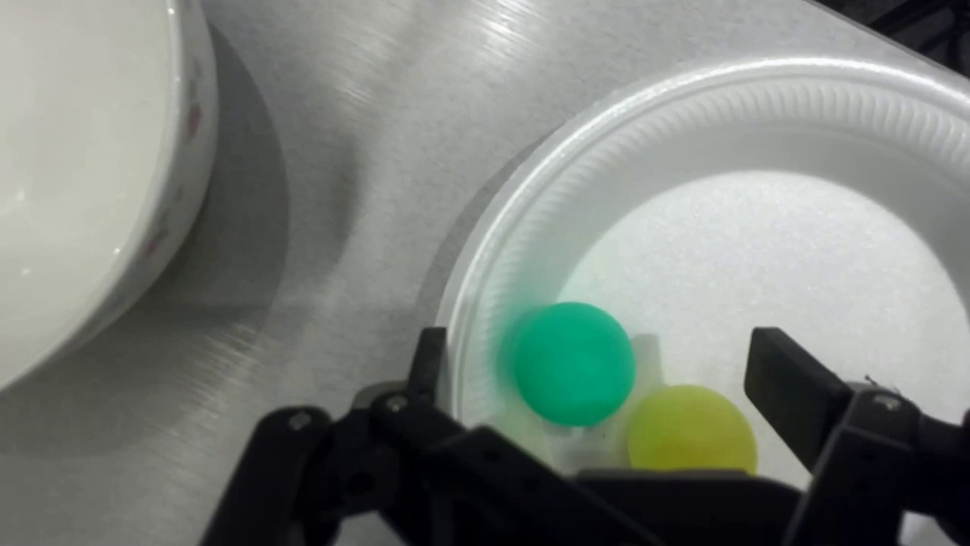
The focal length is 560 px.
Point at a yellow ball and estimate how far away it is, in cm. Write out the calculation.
Pixel: (692, 428)
Edge pixels: (628, 425), (752, 432)
Apparent size = sqrt((752 - 628)^2 + (432 - 425)^2) = 124 px
True size ≈ 4.1 cm
Distance from the camera = focal length * true size / apparent size = 560 * 4.1 / 124 = 18.5 cm
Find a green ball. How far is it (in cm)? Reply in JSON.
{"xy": [574, 364], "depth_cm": 18.0}
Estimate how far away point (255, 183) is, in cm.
20.7
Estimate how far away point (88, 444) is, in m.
0.214
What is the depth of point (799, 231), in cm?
20.3
